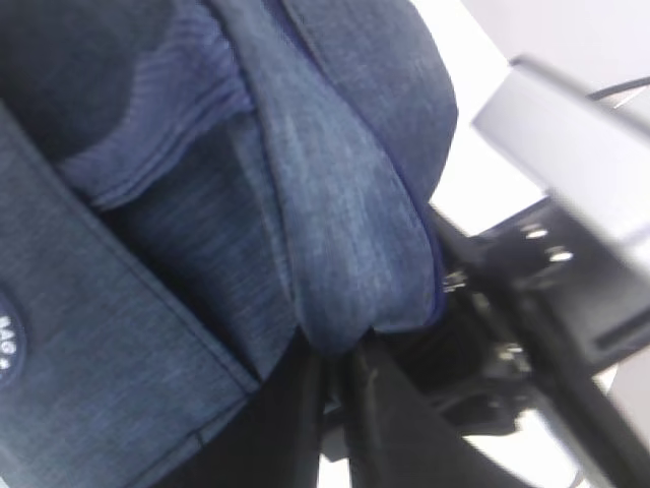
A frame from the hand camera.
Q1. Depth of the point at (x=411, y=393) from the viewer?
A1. 8.6 cm

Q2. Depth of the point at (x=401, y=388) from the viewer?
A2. 8.8 cm

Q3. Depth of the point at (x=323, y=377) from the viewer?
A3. 9.4 cm

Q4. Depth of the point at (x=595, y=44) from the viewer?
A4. 65.4 cm

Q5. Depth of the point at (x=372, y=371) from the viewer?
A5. 9.1 cm

